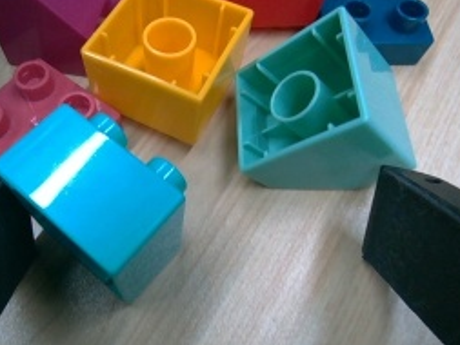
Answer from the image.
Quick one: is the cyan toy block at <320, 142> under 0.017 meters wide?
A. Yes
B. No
B. No
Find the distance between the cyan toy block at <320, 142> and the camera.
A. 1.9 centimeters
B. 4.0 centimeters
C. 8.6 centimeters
C. 8.6 centimeters
